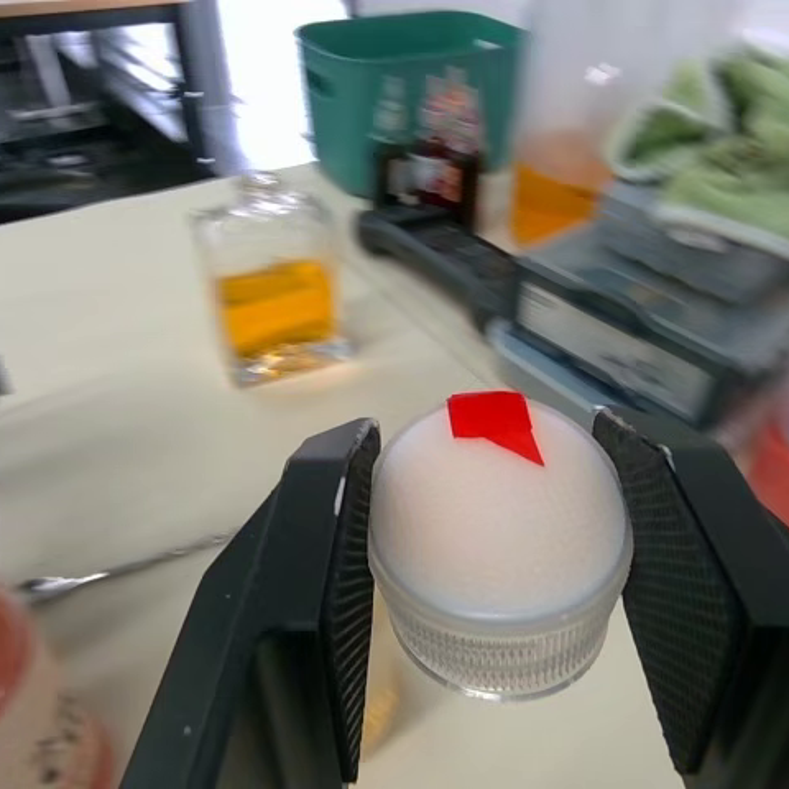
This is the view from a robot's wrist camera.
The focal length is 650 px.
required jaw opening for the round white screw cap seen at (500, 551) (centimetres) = 3.3
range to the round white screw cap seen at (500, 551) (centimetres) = 7.9
